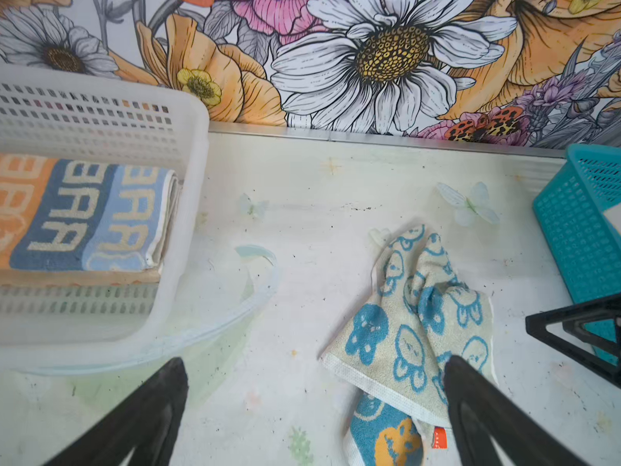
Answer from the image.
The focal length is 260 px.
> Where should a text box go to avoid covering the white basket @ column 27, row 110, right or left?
right
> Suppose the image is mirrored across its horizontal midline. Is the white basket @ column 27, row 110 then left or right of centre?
left
